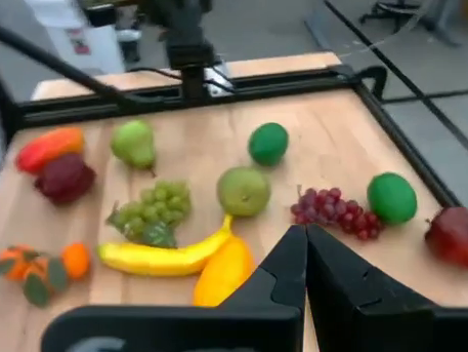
Annotating this image, I draw a line starting at the gripper and ending at the dark red apple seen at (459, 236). Does it head left or right? Answer: right
To approach the green round fruit seen at (390, 193) from the side facing the banana, do I come in from the right or left, in the camera view? Answer: left
If someone pokes the right side of the banana from the camera's perspective, does it slide farther or closer with respect to the green round fruit seen at (390, 193)? Answer: farther
If the picture loses rows of pixels from its top, does the banana outlast the green round fruit seen at (390, 193)? Answer: yes
If someone accidentally deleted half the image and the dark red apple survived, which half went, right or left? Answer: left
